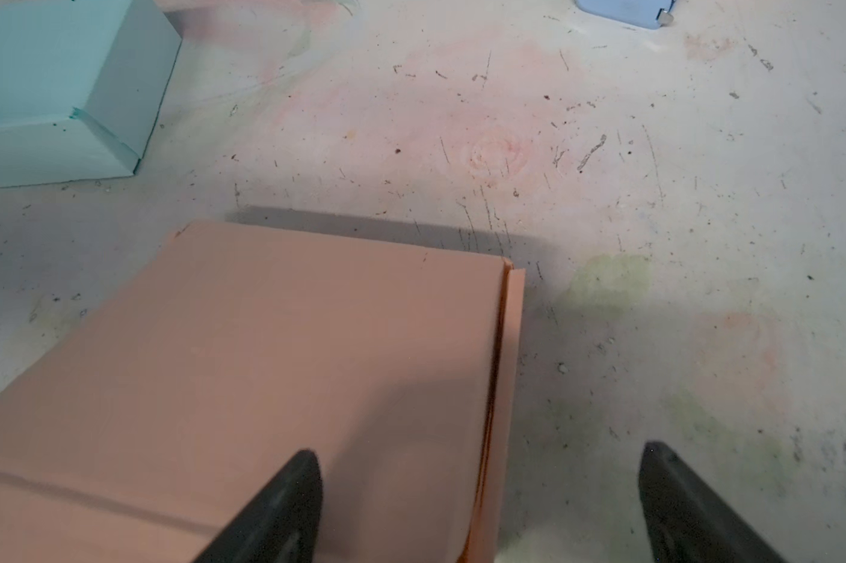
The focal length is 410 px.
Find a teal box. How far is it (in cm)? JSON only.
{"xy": [12, 95], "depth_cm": 22.7}
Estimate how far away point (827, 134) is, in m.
0.224
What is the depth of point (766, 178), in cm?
21.6
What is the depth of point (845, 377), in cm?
17.4
